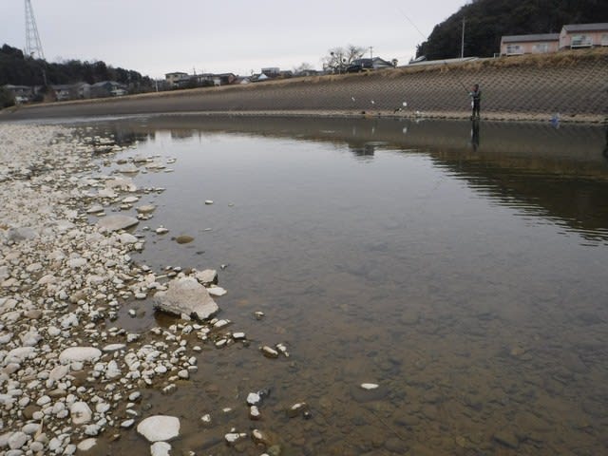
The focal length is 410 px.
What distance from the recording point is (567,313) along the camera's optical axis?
5492mm

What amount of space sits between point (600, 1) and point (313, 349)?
82.5 meters

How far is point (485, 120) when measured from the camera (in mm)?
35125

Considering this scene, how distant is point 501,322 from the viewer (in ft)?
17.5

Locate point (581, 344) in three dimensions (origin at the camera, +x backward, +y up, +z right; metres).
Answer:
(-4.82, -1.37, 3.28)

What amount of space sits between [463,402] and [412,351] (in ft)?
2.90

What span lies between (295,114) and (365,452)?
2110 inches

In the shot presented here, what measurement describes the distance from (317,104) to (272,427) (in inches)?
2035

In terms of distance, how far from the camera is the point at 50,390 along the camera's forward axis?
13.5 feet

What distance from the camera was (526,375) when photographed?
14.3 feet

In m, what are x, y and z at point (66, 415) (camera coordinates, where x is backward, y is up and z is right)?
(-3.80, -1.74, -2.21)

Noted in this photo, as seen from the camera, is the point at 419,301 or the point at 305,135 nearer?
the point at 419,301

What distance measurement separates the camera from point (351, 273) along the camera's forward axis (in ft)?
22.6

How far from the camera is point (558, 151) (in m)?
18.6

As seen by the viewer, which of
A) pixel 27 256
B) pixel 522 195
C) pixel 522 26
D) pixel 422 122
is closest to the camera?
pixel 27 256

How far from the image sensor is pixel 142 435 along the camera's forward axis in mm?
3648

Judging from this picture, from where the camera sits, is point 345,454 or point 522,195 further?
point 522,195

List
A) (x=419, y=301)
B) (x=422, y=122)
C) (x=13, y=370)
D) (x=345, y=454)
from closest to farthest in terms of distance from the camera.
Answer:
(x=345, y=454), (x=13, y=370), (x=419, y=301), (x=422, y=122)

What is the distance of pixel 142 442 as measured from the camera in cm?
359

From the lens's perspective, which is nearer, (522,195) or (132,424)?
(132,424)

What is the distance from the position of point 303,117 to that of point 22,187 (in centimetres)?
4096

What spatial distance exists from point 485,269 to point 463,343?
2342mm

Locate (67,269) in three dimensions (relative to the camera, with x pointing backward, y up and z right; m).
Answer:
(-6.93, -0.70, -4.00)
